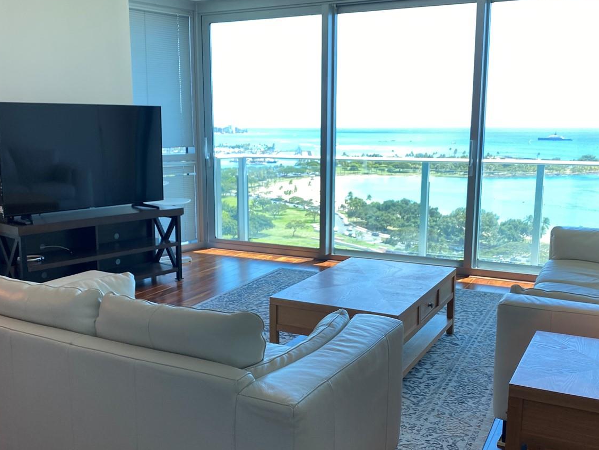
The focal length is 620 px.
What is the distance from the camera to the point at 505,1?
5.20 m

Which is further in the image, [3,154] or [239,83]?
[239,83]

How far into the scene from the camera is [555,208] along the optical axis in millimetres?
5231

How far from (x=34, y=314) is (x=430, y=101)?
14.3 feet

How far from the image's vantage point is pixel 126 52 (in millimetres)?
5414

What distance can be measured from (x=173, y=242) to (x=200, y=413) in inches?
157

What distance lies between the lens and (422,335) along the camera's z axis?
12.4 feet

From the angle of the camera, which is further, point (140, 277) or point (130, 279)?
point (140, 277)

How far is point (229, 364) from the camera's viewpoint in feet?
5.70

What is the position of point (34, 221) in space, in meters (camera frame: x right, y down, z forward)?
(-1.92, -0.03, 4.46)

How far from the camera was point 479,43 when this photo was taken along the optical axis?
5277 mm

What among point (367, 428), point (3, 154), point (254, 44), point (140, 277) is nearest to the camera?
point (367, 428)

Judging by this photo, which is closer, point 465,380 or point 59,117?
point 465,380

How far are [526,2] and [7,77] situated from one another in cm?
411

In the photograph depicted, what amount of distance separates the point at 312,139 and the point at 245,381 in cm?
472

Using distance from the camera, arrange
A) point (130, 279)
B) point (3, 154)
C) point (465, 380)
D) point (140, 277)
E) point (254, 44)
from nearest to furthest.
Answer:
point (130, 279) → point (465, 380) → point (3, 154) → point (140, 277) → point (254, 44)

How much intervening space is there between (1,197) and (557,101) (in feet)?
14.3

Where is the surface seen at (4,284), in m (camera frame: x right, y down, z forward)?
(-1.06, 0.21, 2.21)

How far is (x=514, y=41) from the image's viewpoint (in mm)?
5207

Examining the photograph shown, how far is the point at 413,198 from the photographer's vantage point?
583cm

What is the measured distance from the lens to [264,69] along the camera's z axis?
20.7 feet

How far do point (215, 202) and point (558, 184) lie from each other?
344 centimetres

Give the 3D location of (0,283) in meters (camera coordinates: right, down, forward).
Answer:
(-1.08, 0.21, 2.21)
